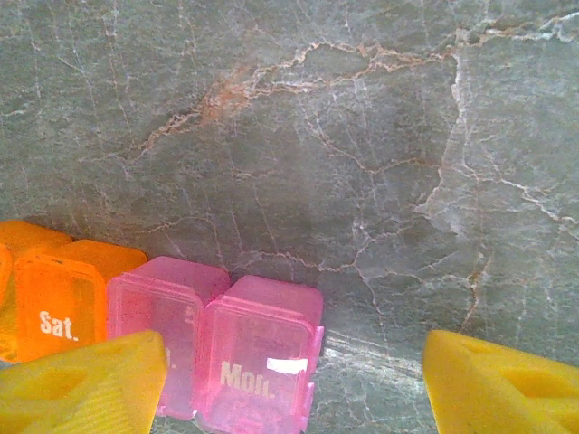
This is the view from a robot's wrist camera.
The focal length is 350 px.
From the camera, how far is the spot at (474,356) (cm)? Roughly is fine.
7 cm

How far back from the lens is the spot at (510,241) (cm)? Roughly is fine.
9 cm

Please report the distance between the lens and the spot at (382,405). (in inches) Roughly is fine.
4 in

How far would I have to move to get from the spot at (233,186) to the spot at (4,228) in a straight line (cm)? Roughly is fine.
8 cm

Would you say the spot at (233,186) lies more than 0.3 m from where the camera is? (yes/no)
no

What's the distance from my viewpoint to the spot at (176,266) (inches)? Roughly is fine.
4 in

